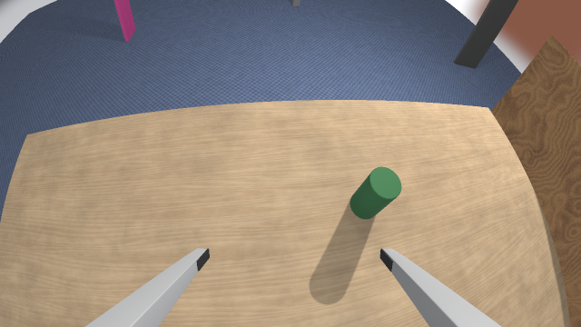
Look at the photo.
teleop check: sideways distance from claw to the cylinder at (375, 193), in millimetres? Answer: 82 millimetres to the right, more or less.
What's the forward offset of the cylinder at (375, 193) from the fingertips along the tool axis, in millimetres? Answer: Approximately 127 millimetres.
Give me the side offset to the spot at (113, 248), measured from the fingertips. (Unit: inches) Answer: Probably 8.2 inches to the left.
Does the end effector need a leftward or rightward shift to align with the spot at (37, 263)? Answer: That's left.
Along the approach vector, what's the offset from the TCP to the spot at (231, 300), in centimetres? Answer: 10.2 centimetres along the approach axis.
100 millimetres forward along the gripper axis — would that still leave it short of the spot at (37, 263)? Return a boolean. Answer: false
